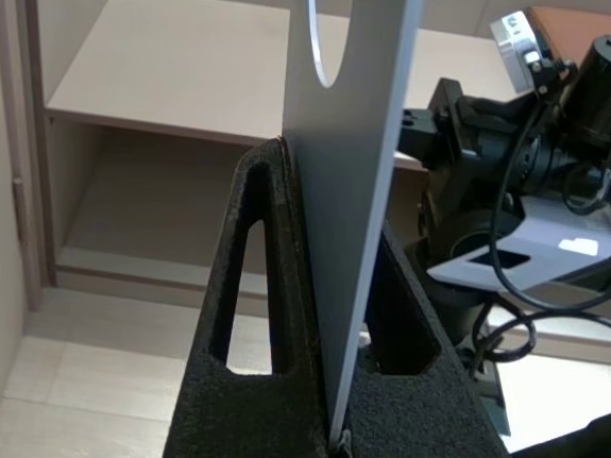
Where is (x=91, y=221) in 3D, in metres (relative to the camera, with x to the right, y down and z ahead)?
(-0.413, -0.015, 1.297)

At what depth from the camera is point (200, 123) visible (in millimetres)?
1059

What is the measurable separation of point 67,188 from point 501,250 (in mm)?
881

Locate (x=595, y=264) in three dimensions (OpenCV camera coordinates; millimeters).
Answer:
(210, 25, 534)

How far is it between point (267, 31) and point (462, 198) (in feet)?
2.90

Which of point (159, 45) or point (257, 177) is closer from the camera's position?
point (257, 177)

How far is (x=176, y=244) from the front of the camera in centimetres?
130.1

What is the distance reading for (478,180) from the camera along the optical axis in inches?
20.46

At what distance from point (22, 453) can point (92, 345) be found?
0.707 feet

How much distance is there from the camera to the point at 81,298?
1.24 m

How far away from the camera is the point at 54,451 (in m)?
1.03

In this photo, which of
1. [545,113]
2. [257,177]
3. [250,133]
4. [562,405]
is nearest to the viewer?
[257,177]

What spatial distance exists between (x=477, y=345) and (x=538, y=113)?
0.20 m

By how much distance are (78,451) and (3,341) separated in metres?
0.20

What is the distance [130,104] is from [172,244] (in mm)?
330

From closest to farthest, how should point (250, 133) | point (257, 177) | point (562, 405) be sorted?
point (257, 177) < point (250, 133) < point (562, 405)

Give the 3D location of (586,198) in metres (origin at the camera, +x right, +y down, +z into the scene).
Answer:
(0.196, -0.023, 0.512)

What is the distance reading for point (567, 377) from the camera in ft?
4.47

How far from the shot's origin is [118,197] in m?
1.36

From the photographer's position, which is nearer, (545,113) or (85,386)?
(545,113)

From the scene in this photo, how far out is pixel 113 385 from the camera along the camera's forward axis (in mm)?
1127

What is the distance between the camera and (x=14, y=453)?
101.3cm
